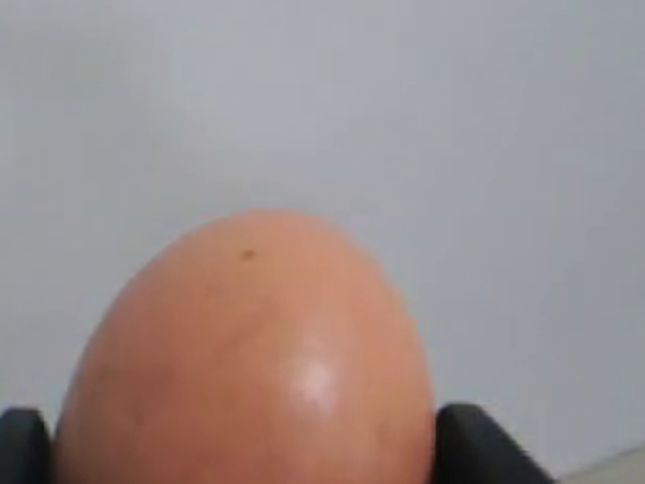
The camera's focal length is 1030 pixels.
Estimate, in the real 3D scene, the distance from the surface at [361, 101] to the surface at [576, 422]. Give it in inches. Roughly is fine. Write numbers in words.
Seven inches.
Do you think the surface at [411, 436] or the surface at [576, 422] is closer to the camera?
The surface at [411, 436].
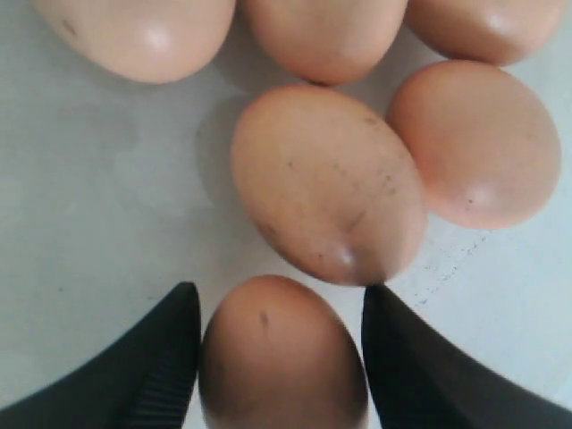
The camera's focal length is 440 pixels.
Estimate, in the real 3D scene, the distance from the surface at [107, 384] to the surface at [112, 227]. Give it in inches. Roughly is fine. Write numbers in words.
Two inches.
Do you think the surface at [107, 384] or the surface at [61, 279] is closer to the camera?
The surface at [107, 384].
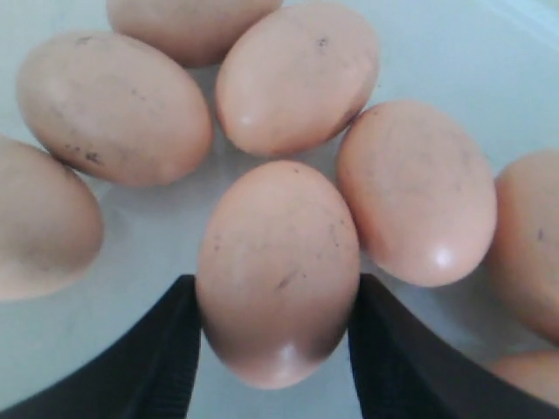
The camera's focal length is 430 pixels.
Estimate, in the real 3D scene, the distance from the surface at [212, 272] to the surface at [17, 329]. Give it in inches. Roughly is fine. Write numbers in words.
Three inches.
Do you think the surface at [503, 164] or the surface at [92, 72] is closer to the camera?
The surface at [92, 72].
